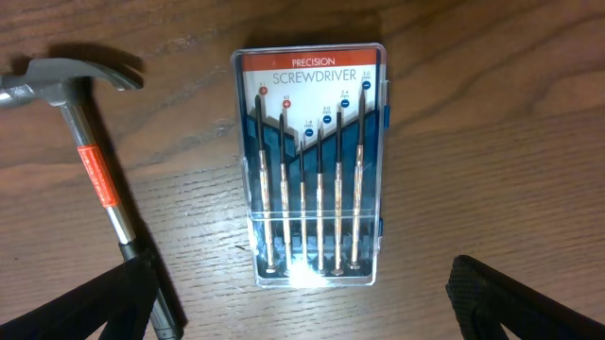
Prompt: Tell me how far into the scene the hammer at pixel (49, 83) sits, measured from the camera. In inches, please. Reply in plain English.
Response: The hammer at pixel (49, 83) is at a depth of 5.6 in.

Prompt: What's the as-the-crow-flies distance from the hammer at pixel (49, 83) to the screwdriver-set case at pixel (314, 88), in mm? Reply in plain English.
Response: The hammer at pixel (49, 83) and the screwdriver-set case at pixel (314, 88) sit about 125 mm from each other.

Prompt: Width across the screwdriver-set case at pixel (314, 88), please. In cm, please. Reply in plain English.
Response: Width-wise, the screwdriver-set case at pixel (314, 88) comes in at 7.1 cm.

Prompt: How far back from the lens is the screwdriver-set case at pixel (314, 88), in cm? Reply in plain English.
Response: The distance from the camera to the screwdriver-set case at pixel (314, 88) is 15.1 cm.

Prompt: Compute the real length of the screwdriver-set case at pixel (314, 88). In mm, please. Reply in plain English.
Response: Measured end to end, the screwdriver-set case at pixel (314, 88) is approximately 133 mm.

